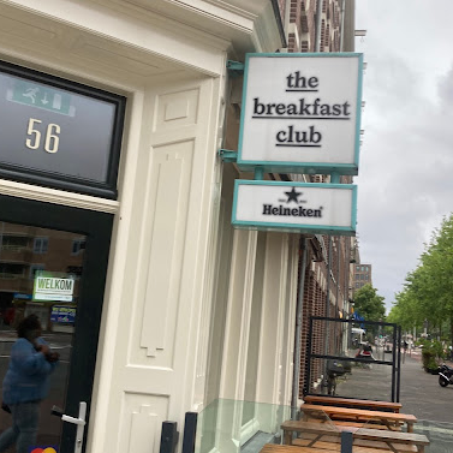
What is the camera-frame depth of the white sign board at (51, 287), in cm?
414.5
